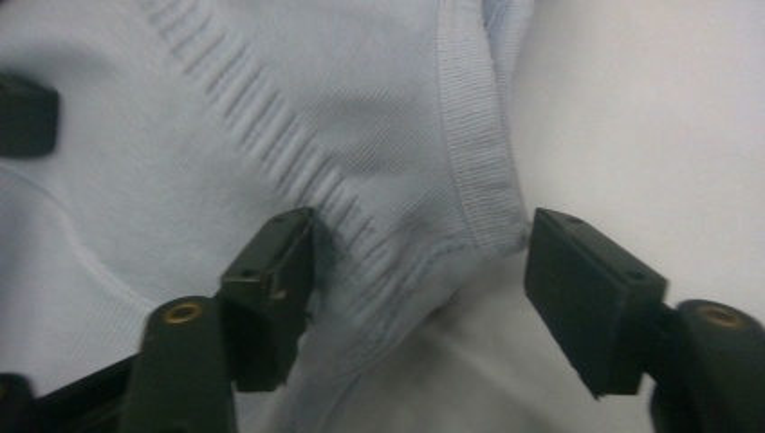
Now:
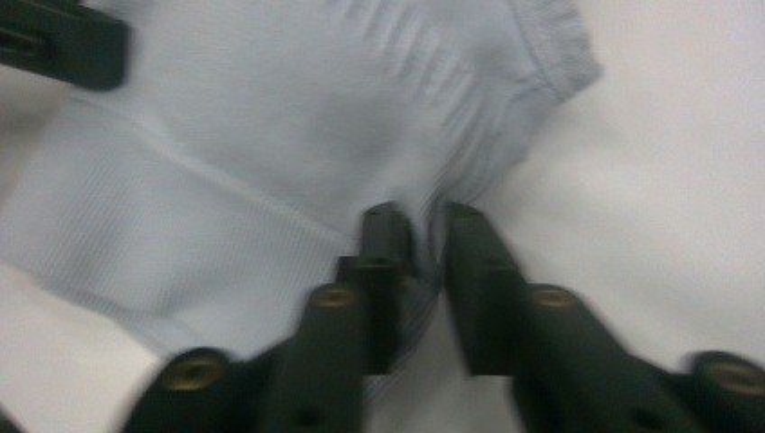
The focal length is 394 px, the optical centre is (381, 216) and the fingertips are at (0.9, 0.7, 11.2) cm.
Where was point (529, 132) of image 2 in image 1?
[448, 292]
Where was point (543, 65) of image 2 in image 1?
[473, 228]
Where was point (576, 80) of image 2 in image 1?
[503, 247]
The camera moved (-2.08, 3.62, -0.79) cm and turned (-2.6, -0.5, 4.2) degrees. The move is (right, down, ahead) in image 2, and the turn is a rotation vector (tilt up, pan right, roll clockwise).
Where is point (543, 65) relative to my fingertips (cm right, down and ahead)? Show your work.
Match in image 1: (473, 228)
Lens distortion: small
Corrected for the turn = (473, 228) rotated by (2.6, 0.5, -4.2) degrees = (477, 203)
Disparity in y = 203 - 65 = 138 px
Pixels from centre = 203 - 216 = -13 px
Depth = (focal length * move down - pixels from centre * move ahead) / disparity = (394 * 3.62 - (-13) * (-0.79)) / 138 = (1426.28 - 10.27) / 138 = 1416.01 / 138 = 10.3 cm
Right of the camera = (x - centre x) * depth / focal length = (543 - 381) * 10.3 / 394 = 4.2 cm
Down from the camera = (y - centre y) * depth / focal length = (65 - 216) * 10.3 / 394 = -3.9 cm
Offset = (right, down, depth) - fingertips = (4.2, -3.9, 10.3) - (0.9, 0.7, 11.2) = (3.3, -4.6, -0.9) cm
Would the fingertips close on that exact spot? no
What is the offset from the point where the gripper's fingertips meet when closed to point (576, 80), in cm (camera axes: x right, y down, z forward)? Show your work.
Match in image 1: (503, 247)
Lens distortion: small
Corrected for the turn = (503, 247) rotated by (2.6, 0.5, -4.2) degrees = (508, 220)
Disparity in y = 220 - 80 = 140 px
Pixels from centre = 220 - 216 = 4 px
Depth = (focal length * move down - pixels from centre * move ahead) / disparity = (394 * 3.62 - 4 * (-0.79)) / 140 = (1426.28 - (-3.16)) / 140 = 1429.44 / 140 = 10.2 cm
Right of the camera = (x - centre x) * depth / focal length = (576 - 381) * 10.2 / 394 = 5.0 cm
Down from the camera = (y - centre y) * depth / focal length = (80 - 216) * 10.2 / 394 = -3.5 cm
Offset = (right, down, depth) - fingertips = (5.0, -3.5, 10.2) - (0.9, 0.7, 11.2) = (4.1, -4.2, -1.0) cm
Would the fingertips close on that exact spot? no
